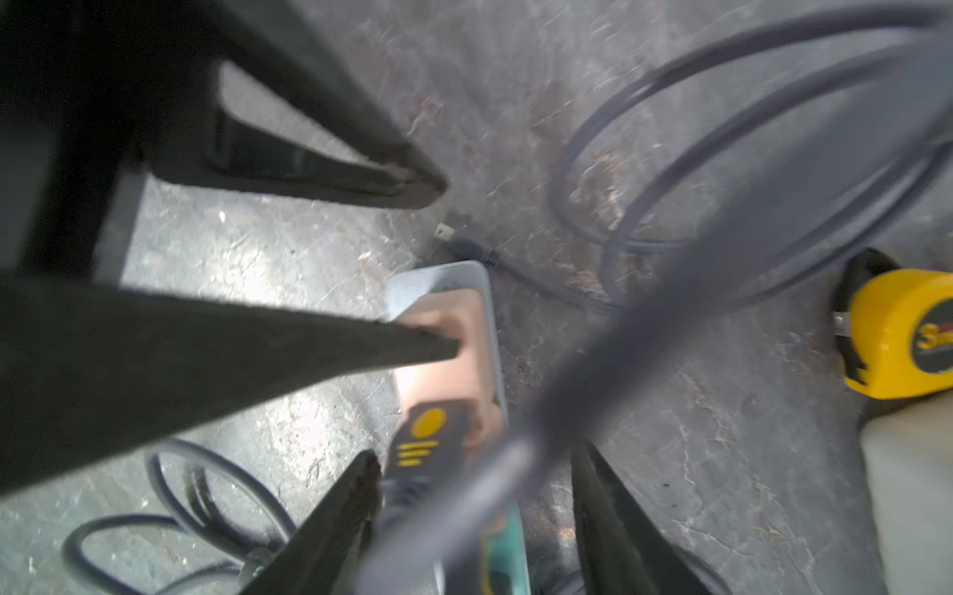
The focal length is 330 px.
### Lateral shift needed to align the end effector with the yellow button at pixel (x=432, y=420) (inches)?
0.4 left

